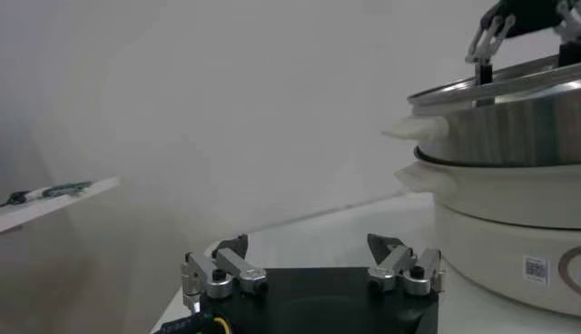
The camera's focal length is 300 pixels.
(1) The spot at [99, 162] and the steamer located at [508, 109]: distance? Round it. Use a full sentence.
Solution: Between the spot at [99, 162] and the steamer located at [508, 109], the distance is 29 inches.
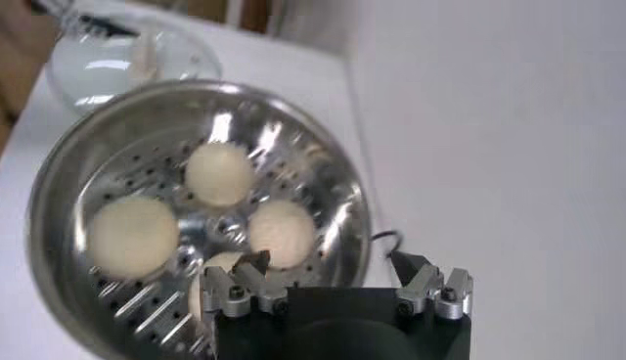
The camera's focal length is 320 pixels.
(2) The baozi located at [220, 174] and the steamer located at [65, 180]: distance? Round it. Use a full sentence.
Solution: Between the baozi located at [220, 174] and the steamer located at [65, 180], the distance is 5 inches.
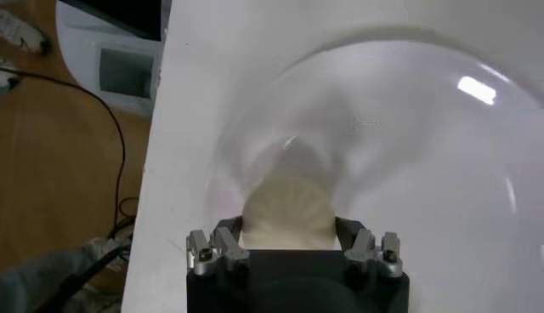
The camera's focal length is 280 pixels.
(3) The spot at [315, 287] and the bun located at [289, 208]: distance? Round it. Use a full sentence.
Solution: Between the spot at [315, 287] and the bun located at [289, 208], the distance is 4 inches.
